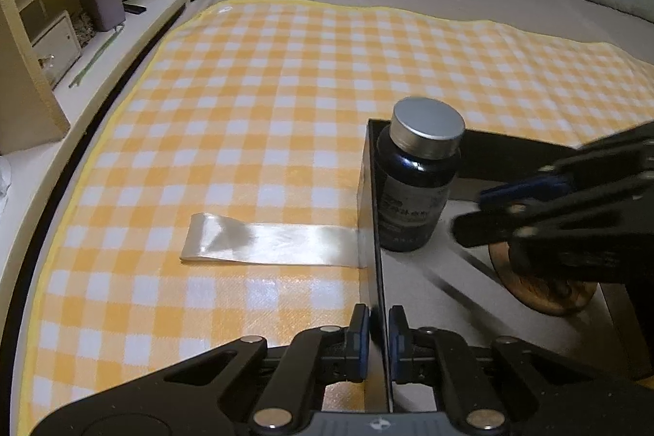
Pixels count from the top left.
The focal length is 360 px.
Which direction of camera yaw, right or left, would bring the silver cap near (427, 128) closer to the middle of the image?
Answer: right
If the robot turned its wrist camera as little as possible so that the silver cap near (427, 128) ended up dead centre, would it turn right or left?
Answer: right
